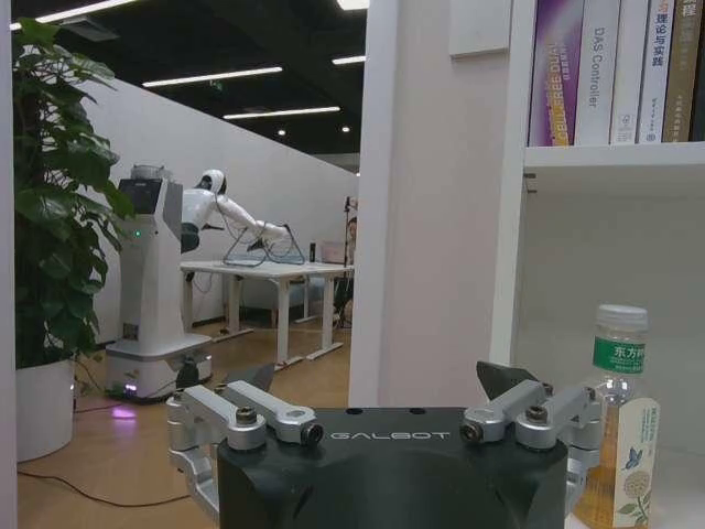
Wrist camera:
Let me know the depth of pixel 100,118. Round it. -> 133 in
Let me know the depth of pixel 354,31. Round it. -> 223 in
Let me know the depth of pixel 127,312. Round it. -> 95 in
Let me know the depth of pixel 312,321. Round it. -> 188 in
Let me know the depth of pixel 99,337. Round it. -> 134 in
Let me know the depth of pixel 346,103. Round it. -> 253 in
